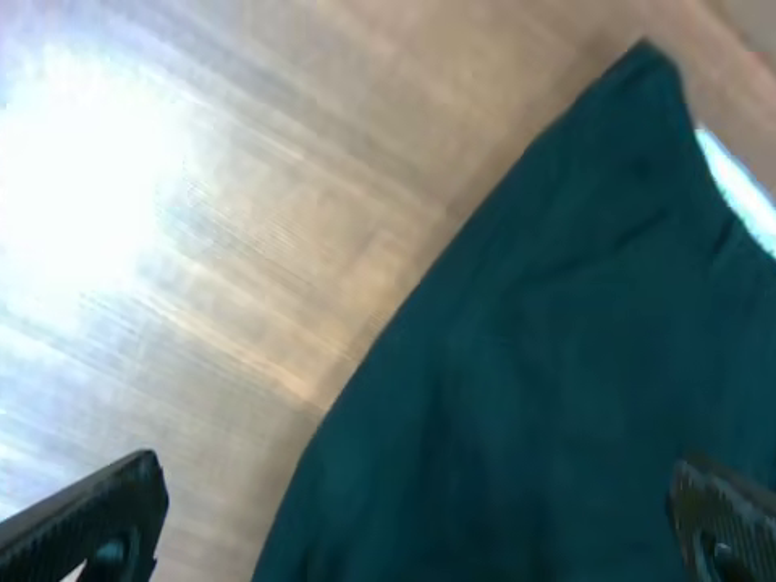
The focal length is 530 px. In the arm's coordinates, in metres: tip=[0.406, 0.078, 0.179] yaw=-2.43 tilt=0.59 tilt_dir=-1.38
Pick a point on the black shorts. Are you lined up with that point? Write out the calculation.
Black shorts: at (602, 345)
Where the gripper would land: (303, 371)
Gap right in the image ≈ 0.189 m
Gap up in the image ≈ 0.013 m
Image right, in the arm's axes = (cos(yaw), sin(yaw)) = (cos(-2.43), sin(-2.43)) = (-0.757, -0.653)
Image up, in the arm's axes = (-sin(yaw), cos(yaw)) = (0.653, -0.757)
Move = gap right × image right + gap up × image up = 0.189 × (-0.757, -0.653) + 0.013 × (0.653, -0.757) = (-0.135, -0.133) m
Target = tip + move = (0.406, 0.078) + (-0.135, -0.133) = (0.271, -0.055) m
Distance to move = √((-0.135)² + (-0.133)²) = 0.190 m
Lined up (within 0.02 m)? 0.190 ≥ 0.02, so no
